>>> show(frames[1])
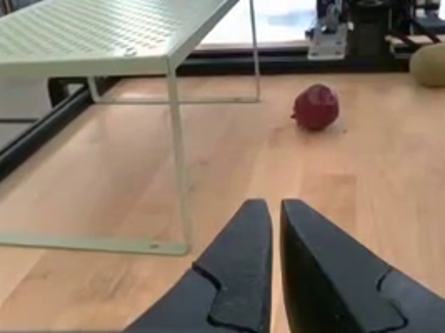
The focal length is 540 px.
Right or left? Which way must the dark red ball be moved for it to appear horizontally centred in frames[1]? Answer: left
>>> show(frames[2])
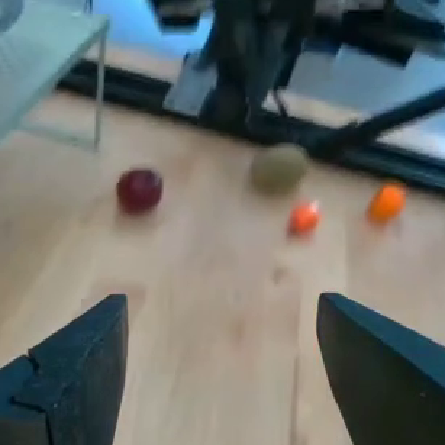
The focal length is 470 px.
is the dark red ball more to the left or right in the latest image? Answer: left
